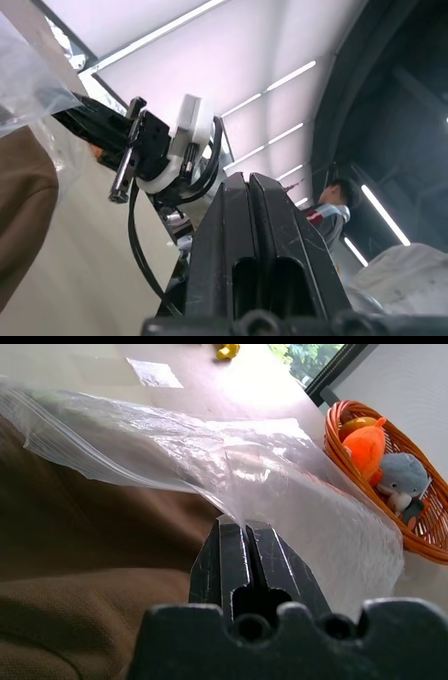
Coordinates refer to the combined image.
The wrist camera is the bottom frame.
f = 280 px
[request] What's the camera depth reading for the cap at x=85, y=575 in centimeters? A rough figure will do. Digits only.
[reply] 13
[request] So is point x=68, y=383 further from the camera than 11 centimetres, would you say?
[reply] yes
[request] how far away is point x=248, y=378 from the camera in this shot
[centimeters] A rough figure will do. Digits only.
[reply] 41
[request] How far do you reckon point x=61, y=659 is from the cap at x=85, y=575 in centimeters? A rough figure will do. Digits only.
[reply] 4
[request] How far from the camera would you say point x=285, y=544 is in centimeters? A rough figure will do. Digits only.
[reply] 8
[request] How much distance separates the camera from point x=94, y=628 in centimeters? A rough figure will do. Digits only.
[reply] 11
